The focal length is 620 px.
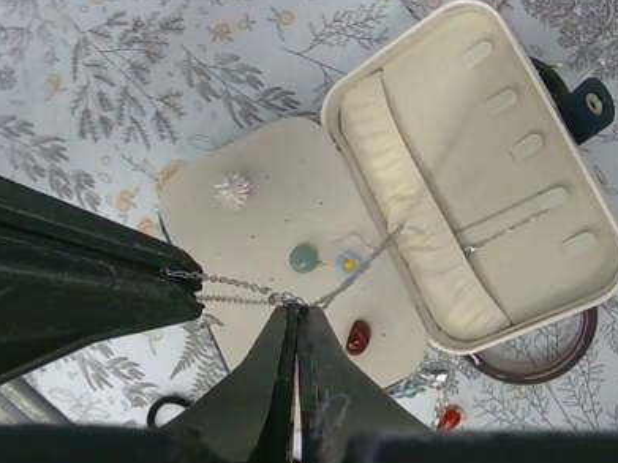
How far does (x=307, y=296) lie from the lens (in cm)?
32.7

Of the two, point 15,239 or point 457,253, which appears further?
point 457,253

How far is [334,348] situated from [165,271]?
1.58 inches

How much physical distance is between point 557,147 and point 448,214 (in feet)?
0.20

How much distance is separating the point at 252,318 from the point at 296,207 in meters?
0.06

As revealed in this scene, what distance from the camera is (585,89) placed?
26.6cm

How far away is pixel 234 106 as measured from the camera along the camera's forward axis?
38.6 centimetres

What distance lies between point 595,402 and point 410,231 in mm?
135

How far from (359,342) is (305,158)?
10.2 centimetres

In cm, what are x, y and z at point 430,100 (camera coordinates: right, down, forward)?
(6.3, -6.8, 32.1)

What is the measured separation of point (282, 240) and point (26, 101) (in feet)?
0.75

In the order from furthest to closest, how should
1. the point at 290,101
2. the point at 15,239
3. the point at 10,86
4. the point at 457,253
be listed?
the point at 10,86 → the point at 290,101 → the point at 457,253 → the point at 15,239

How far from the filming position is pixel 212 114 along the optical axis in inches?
15.37

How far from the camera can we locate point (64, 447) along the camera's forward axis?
3.4 cm

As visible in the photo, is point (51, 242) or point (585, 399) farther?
point (585, 399)

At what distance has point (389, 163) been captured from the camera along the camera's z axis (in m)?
0.33

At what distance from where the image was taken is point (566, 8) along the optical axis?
33.5 cm

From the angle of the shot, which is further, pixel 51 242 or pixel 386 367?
pixel 386 367

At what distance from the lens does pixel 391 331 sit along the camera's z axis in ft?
1.05

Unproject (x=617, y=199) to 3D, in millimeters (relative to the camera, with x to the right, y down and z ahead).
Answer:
(163, -17, 328)

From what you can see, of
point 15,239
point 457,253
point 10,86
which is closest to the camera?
point 15,239

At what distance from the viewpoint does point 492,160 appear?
12.13 inches

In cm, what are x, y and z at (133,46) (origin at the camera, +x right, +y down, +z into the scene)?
(-11.5, -12.1, 40.6)
